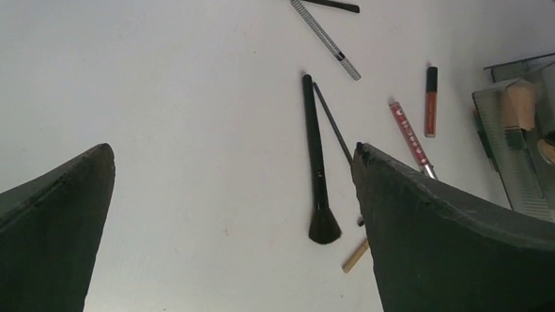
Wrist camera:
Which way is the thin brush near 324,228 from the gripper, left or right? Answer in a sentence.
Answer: Aligning the TCP with the thin brush near 324,228 requires a shift to the right.
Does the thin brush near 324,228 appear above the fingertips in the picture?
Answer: No.
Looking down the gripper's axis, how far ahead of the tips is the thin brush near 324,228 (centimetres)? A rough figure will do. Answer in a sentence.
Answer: The thin brush near 324,228 lies ahead of the gripper tips, along the gripper axis, by 10 centimetres.
